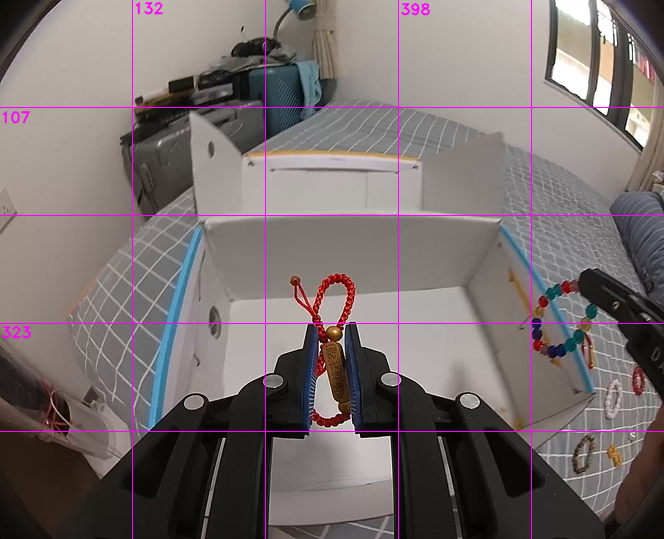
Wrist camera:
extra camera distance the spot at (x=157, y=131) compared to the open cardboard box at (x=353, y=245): 234 mm
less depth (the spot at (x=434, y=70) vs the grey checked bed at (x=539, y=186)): the grey checked bed at (x=539, y=186)
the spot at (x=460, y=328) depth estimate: 288 mm
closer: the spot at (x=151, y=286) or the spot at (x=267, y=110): the spot at (x=151, y=286)
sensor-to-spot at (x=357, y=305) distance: 307 mm
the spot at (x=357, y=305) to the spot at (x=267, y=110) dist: 801 mm
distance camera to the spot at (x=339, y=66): 922 mm
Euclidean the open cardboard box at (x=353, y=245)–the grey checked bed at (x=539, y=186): 901 mm
